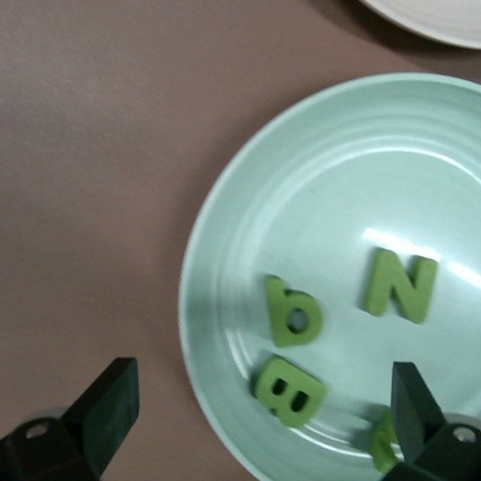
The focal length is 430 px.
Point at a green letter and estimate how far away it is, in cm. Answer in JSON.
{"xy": [285, 389], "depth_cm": 19.5}
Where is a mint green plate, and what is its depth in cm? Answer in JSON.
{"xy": [431, 166], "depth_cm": 20.6}
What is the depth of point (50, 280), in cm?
19.2
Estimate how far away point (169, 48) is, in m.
0.19
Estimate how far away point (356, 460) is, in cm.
20.2
